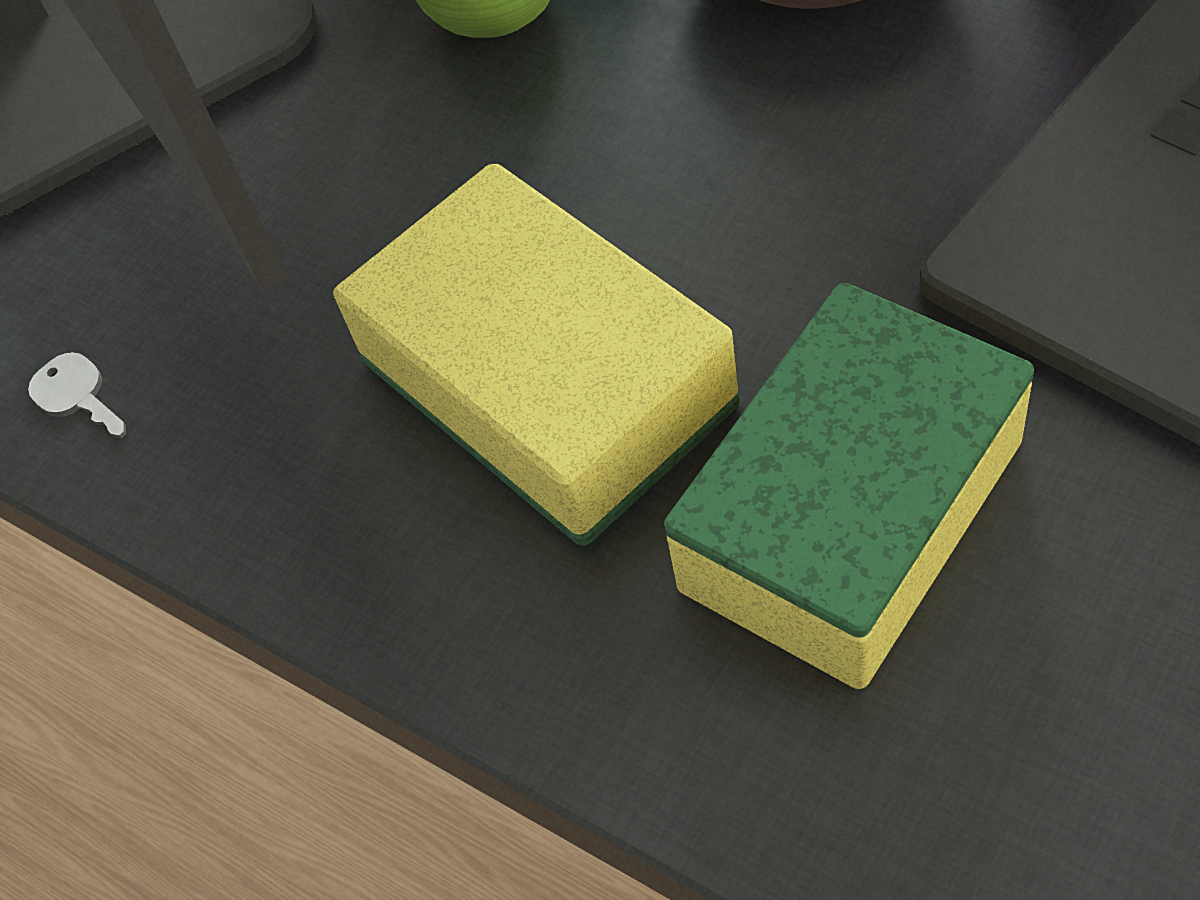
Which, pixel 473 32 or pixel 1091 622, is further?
pixel 473 32

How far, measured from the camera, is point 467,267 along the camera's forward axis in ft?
1.605

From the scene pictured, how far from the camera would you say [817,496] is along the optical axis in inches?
16.80

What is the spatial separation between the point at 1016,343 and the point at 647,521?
0.426 feet

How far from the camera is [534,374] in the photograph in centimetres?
46.3

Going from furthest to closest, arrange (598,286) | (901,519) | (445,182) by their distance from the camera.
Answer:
(445,182) → (598,286) → (901,519)

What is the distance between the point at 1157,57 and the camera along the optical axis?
53.4 cm

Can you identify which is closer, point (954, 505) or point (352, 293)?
point (954, 505)

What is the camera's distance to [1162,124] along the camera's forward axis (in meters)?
0.516

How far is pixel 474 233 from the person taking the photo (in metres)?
0.496

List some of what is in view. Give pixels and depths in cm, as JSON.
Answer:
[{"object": "key", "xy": [73, 391], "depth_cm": 53.1}]

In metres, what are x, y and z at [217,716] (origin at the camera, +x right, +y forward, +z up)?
(-0.317, 1.283, -0.221)

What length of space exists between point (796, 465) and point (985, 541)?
68 millimetres

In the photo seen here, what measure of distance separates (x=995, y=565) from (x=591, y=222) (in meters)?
0.188

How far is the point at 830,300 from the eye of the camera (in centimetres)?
46.2

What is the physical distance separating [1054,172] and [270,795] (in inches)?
35.98

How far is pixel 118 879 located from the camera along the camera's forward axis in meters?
1.219

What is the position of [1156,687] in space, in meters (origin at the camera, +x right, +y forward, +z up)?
(0.153, 0.426, -0.065)
